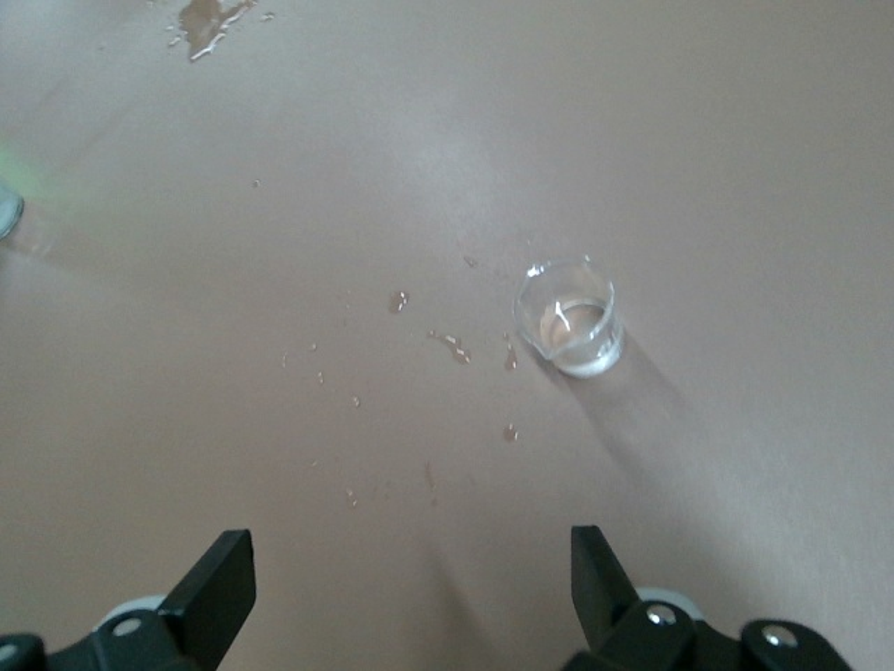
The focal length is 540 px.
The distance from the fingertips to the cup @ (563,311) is 190 mm.
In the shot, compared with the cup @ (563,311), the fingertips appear lower.
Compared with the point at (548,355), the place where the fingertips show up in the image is lower.
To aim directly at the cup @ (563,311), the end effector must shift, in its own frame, up.
